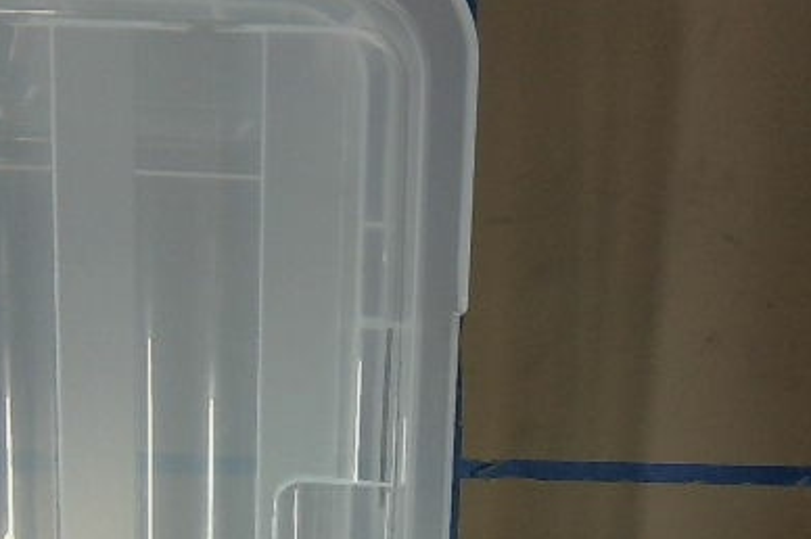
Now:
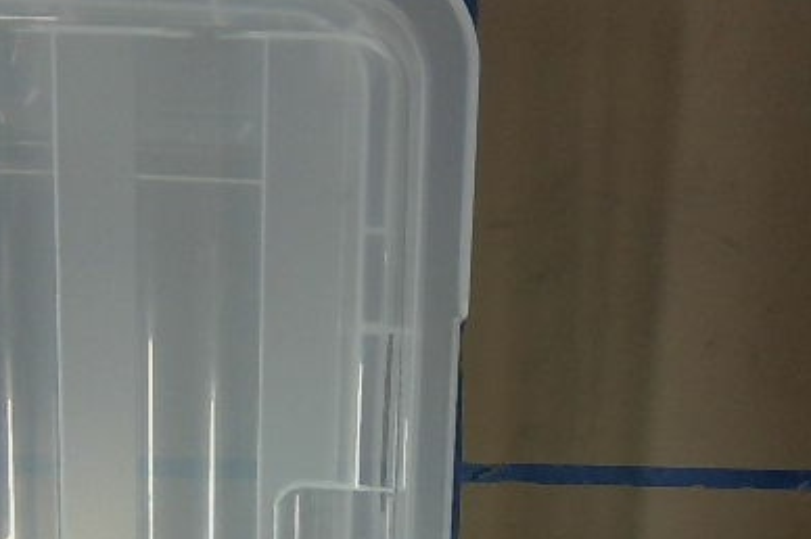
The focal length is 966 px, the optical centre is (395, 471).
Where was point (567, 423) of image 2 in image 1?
[566, 419]
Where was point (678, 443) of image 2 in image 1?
[677, 440]
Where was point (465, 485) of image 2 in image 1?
[464, 481]
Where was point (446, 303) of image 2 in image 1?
[445, 298]
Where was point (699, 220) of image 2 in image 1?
[698, 216]
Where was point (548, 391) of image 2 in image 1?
[548, 387]
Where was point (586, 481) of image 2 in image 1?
[585, 477]
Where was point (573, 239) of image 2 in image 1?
[573, 235]
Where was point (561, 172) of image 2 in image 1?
[560, 168]
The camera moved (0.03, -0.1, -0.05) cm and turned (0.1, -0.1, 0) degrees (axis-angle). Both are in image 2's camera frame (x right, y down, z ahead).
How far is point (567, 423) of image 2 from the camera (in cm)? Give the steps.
Match in image 1: (566, 419)
Lens distortion: small
Without the rotation = (566, 419) rotated by (-0.1, 0.1, 0) degrees = (568, 421)
Parallax in y = 421 − 423 = -2 px, too small to triangulate
Depth ≈ 47.7 cm
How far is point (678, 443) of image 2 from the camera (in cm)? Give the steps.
Match in image 1: (677, 440)
Lens distortion: small
Without the rotation = (677, 440) rotated by (-0.1, 0.1, 0) degrees = (679, 442)
Parallax in x = 679 − 678 = 1 px, too small to triangulate
Depth ≈ 48.0 cm
